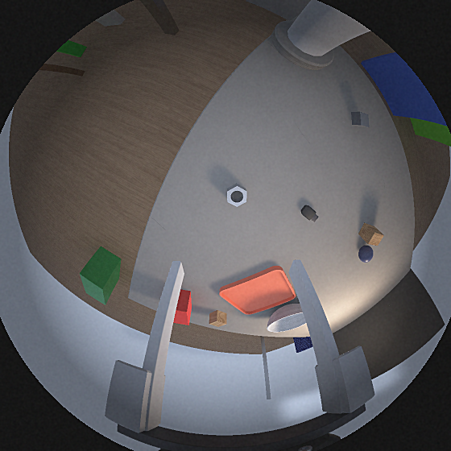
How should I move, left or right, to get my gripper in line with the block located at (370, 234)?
right
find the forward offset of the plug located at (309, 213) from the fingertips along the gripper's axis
11.9 cm
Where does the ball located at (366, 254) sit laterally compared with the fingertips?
right by 31.8 cm
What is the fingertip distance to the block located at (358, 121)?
26.2 cm
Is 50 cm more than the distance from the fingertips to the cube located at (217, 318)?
yes
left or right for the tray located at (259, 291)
right
